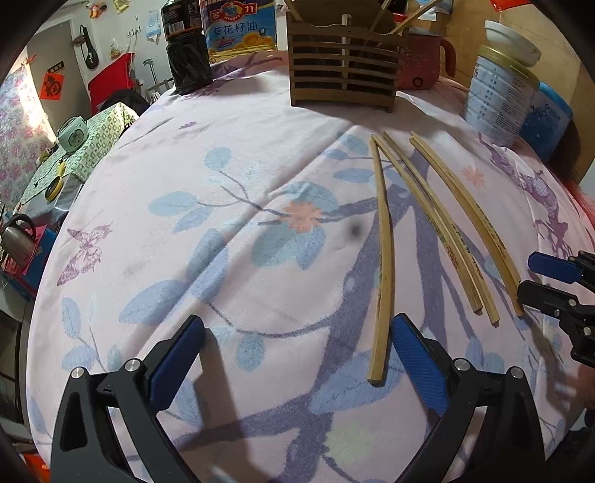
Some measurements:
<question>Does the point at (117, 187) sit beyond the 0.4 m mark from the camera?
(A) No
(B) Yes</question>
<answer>A</answer>
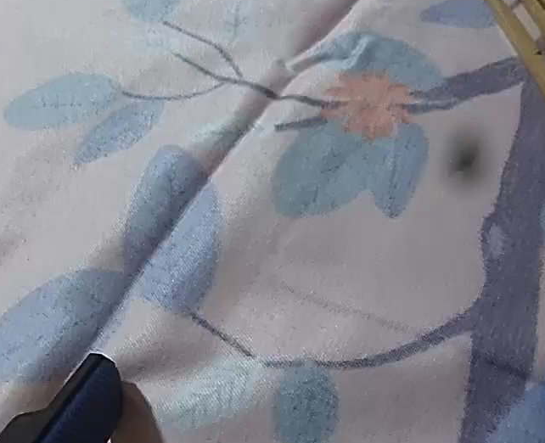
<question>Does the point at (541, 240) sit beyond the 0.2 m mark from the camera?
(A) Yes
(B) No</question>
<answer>B</answer>
